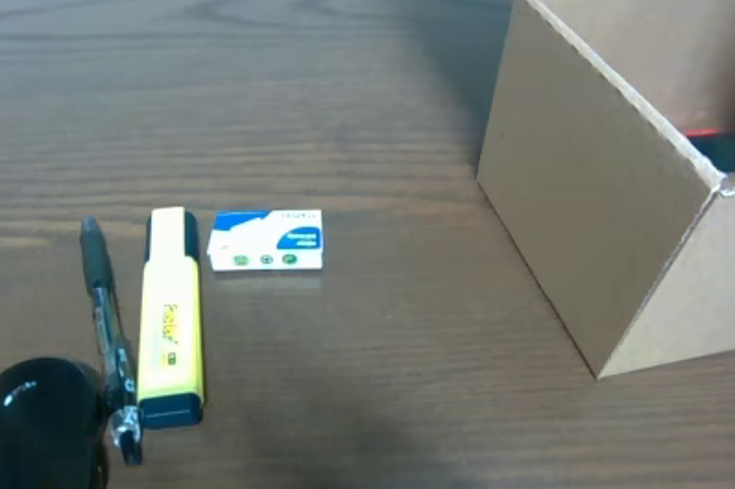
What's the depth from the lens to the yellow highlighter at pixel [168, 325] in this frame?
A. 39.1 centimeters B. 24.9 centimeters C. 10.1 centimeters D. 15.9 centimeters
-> B.
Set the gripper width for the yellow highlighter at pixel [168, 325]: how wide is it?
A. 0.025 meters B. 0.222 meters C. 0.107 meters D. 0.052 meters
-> A.
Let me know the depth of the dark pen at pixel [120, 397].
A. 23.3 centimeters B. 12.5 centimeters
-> A.
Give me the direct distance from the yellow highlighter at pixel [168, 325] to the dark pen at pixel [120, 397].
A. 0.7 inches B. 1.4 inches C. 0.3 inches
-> B.
